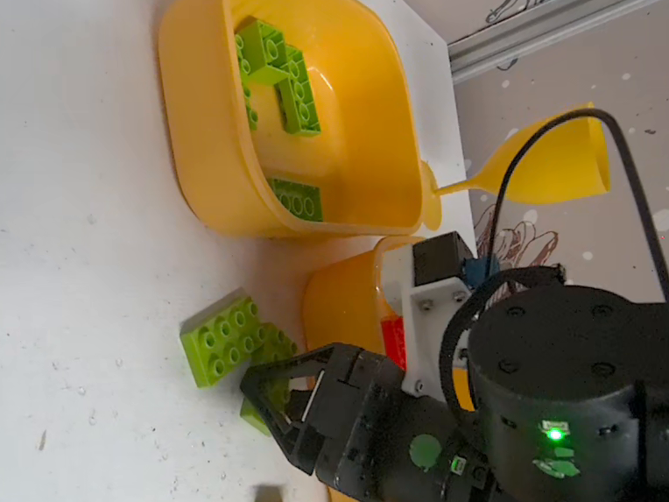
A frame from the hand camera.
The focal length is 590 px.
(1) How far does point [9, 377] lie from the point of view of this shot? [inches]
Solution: The camera is 9.0 in from point [9, 377].
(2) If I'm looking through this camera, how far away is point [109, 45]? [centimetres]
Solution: About 32.3 cm from the camera.
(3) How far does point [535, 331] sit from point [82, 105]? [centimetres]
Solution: 23.3 cm
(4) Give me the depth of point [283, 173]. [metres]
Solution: Maybe 0.453 m.
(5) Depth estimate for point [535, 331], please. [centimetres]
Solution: It's 22.9 cm away.
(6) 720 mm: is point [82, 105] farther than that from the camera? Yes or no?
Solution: no
